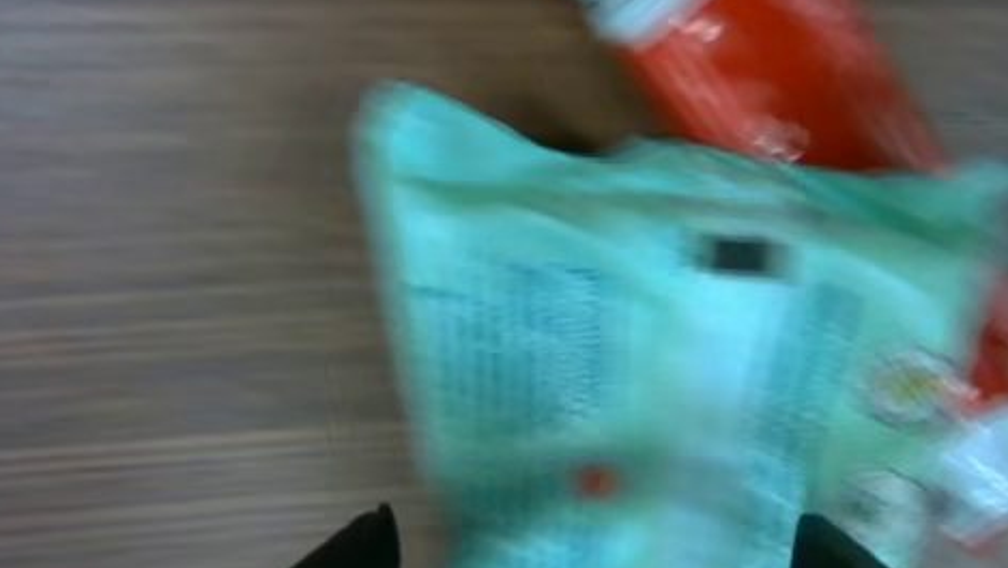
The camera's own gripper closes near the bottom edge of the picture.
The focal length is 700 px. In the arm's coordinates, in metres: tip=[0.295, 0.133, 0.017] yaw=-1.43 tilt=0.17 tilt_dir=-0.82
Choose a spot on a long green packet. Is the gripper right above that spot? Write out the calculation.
Long green packet: at (682, 313)
Where the gripper would land: (580, 490)
Offset right in the image: about 0.015 m
Offset up in the image: about 0.028 m
Image right, in the arm's axes = (cos(yaw), sin(yaw)) = (cos(-1.43), sin(-1.43)) = (0.140, -0.990)
Image up, in the arm's axes = (-sin(yaw), cos(yaw)) = (0.990, 0.140)
Move = offset right * image right + offset up * image up = 0.015 * (0.140, -0.990) + 0.028 * (0.990, 0.140) = (0.030, -0.011) m
New position = tip + move = (0.295, 0.133) + (0.030, -0.011) = (0.325, 0.122) m
Length of the move = sqrt(0.030^2 + (-0.011)^2) = 0.032 m
Lined up (within 0.02 m)? 0.032 >= 0.02, so no
